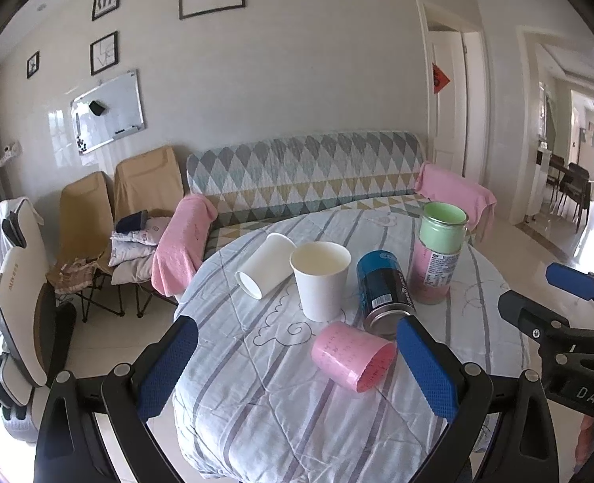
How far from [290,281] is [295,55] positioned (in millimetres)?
1489

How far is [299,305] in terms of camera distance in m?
0.336

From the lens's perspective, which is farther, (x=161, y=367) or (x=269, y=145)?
(x=269, y=145)

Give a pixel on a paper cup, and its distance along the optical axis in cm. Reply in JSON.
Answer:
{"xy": [321, 280], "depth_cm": 25.9}

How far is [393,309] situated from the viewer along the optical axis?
246 millimetres

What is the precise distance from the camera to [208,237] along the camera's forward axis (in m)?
1.264

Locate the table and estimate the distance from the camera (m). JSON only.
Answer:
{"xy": [261, 423], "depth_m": 0.191}

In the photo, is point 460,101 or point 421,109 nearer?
point 421,109

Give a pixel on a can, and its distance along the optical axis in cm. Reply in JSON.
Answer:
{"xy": [384, 296], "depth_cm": 25.9}

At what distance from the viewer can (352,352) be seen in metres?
0.203

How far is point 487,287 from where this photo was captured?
12.07 inches

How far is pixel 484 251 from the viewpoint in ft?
5.084

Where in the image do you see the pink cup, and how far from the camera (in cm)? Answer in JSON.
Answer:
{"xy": [354, 357], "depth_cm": 19.9}

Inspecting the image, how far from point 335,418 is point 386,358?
0.080 meters

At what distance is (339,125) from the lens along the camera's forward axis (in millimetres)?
1507

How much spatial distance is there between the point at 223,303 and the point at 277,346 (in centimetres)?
11.7

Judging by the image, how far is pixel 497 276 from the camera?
0.323m

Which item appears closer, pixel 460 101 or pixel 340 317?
pixel 340 317

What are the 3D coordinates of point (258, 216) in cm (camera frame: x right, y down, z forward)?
(-22.4, -14.5, 140.8)

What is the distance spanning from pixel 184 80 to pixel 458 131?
2.721 metres

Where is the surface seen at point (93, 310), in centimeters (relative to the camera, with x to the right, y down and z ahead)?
(-151.4, 50.2, 128.7)
